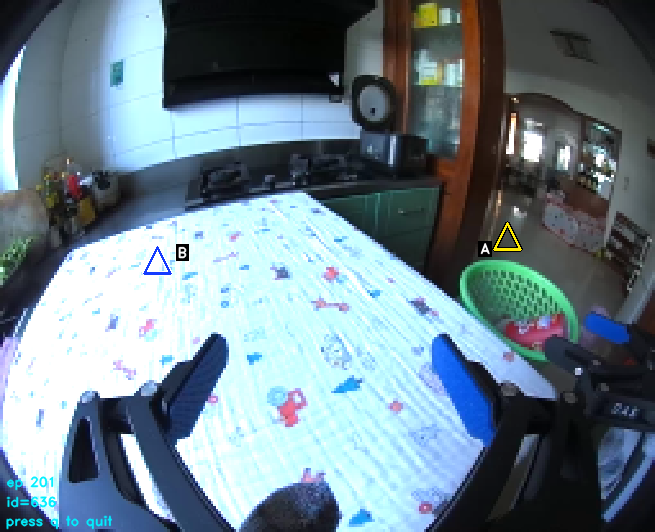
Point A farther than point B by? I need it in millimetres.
1970 millimeters.
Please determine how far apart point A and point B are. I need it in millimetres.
About 3113 millimeters apart.
